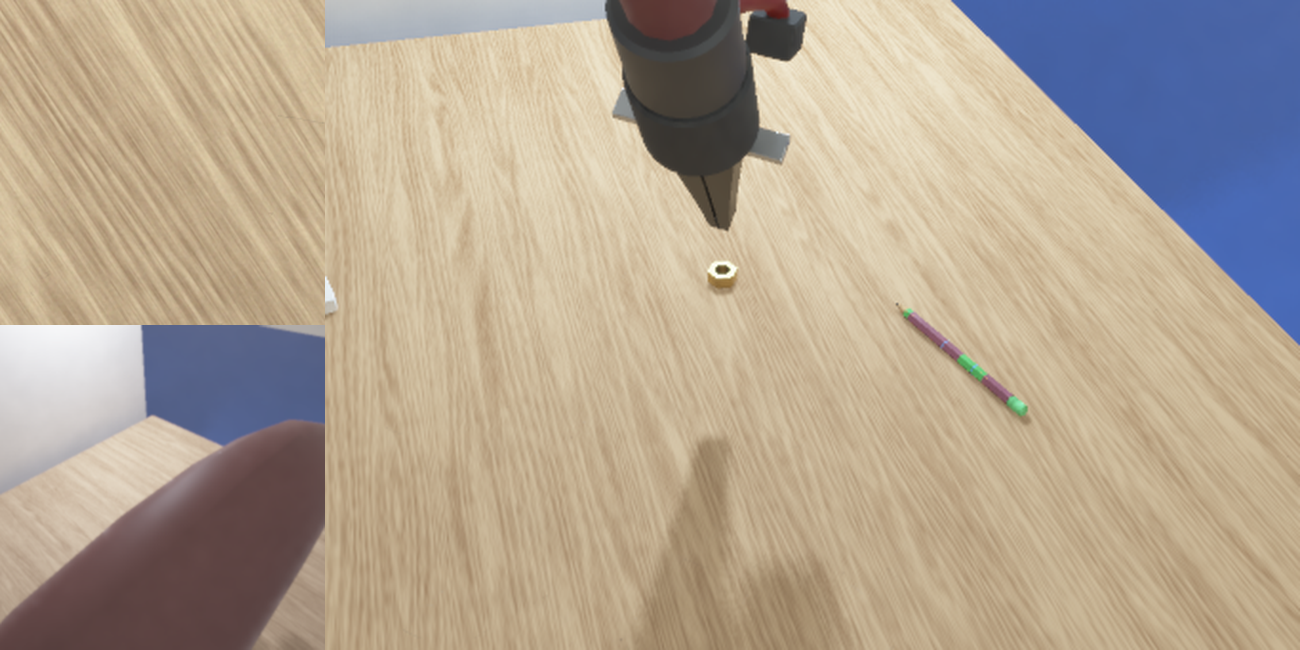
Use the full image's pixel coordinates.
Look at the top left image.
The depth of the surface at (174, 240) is 0.210 m.
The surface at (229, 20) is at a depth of 0.205 m.
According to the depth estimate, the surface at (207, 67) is 0.205 m from the camera.
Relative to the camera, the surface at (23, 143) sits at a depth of 0.201 m.
